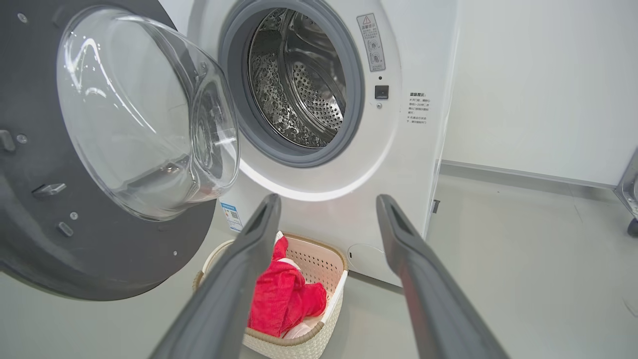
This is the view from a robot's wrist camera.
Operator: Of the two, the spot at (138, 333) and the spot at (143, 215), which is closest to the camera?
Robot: The spot at (143, 215).
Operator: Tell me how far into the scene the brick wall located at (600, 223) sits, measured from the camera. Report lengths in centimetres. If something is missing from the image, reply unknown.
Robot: unknown
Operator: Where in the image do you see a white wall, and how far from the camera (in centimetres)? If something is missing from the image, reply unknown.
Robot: (538, 79), 64.7 centimeters
